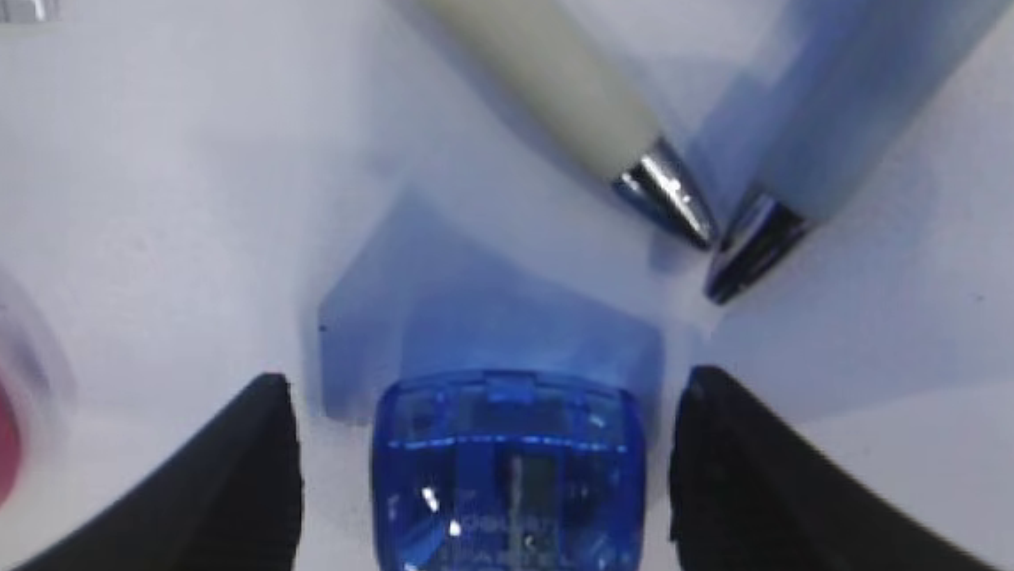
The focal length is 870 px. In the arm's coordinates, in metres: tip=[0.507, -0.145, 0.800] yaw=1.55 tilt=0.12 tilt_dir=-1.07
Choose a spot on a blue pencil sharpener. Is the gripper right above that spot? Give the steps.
Blue pencil sharpener: at (509, 504)
Spot straight below the gripper: (479, 394)
Offset right in the picture ≈ 0.005 m
Offset up in the picture ≈ -0.008 m
Picture right, in the arm's axes = (cos(yaw), sin(yaw)) = (cos(1.55), sin(1.55)) = (0.021, 1.000)
Picture up, in the arm's axes = (-sin(yaw), cos(yaw)) = (-1.000, 0.021)
Move = offset right × picture right + offset up × picture up = 0.005 × (0.021, 1.000) + (-0.008) × (-1.000, 0.021) = (0.008, 0.005) m
Target = tip + move = (0.507, -0.145) + (0.008, 0.005) = (0.515, -0.140) m
Length of the move = √(0.008² + 0.005²) = 0.009 m
Lined up (within 0.02 m)? 0.009 < 0.02, so yes
